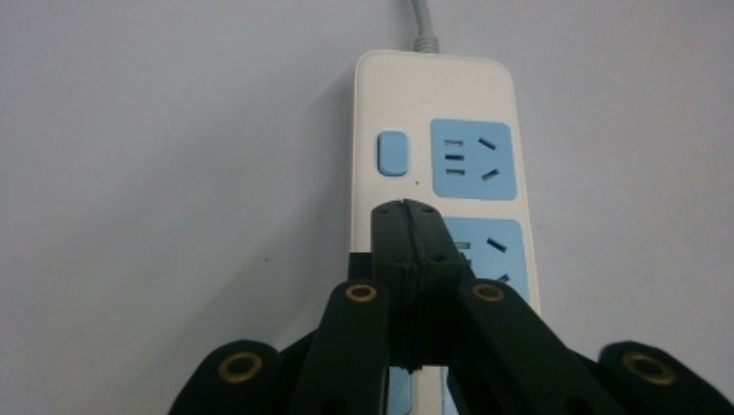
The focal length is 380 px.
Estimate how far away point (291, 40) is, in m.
0.193
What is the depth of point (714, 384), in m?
0.167
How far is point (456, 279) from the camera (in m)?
0.076
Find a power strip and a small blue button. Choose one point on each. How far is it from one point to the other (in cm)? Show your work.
Power strip: pixel (437, 132), depth ≈ 15.6 cm
Small blue button: pixel (390, 139), depth ≈ 15.1 cm
Difference across the image ≈ 2.0 cm
Depth difference = 15.6 - 15.1 = 0.5 cm
Straight-line distance = √(difference across the image² + depth difference²) = √(2.0² + 0.5²) = 2.1 cm
